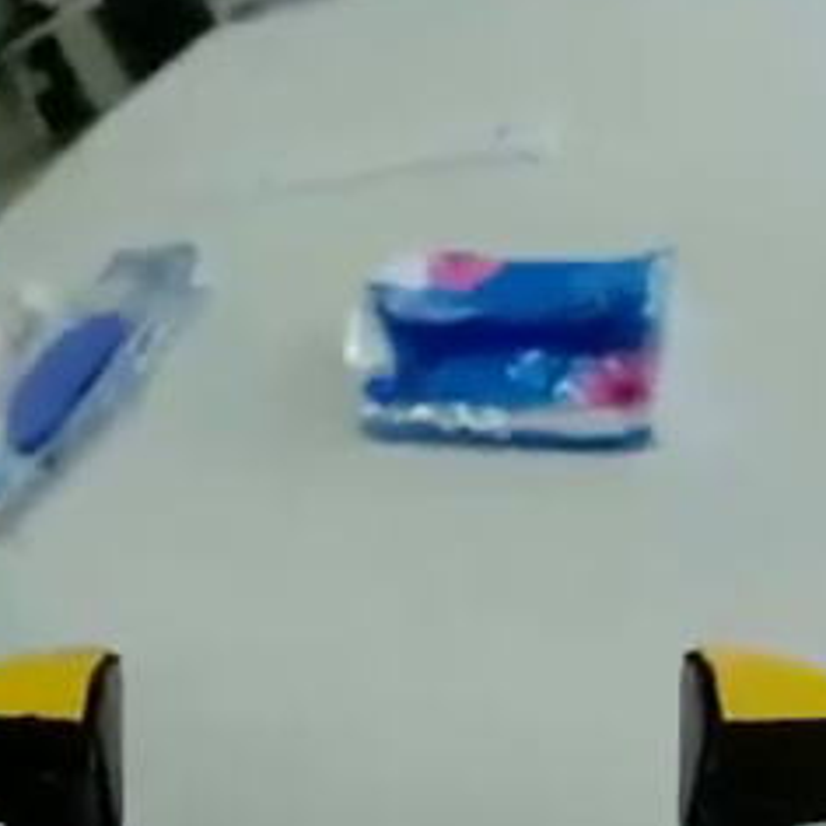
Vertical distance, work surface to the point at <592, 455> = 0 centimetres
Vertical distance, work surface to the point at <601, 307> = 3 centimetres
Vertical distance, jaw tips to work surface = 10 centimetres
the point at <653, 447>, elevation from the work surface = 0 centimetres
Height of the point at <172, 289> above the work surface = 2 centimetres
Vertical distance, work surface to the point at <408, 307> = 3 centimetres
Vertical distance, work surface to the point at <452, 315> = 3 centimetres
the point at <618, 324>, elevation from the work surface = 2 centimetres
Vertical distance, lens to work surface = 22 centimetres
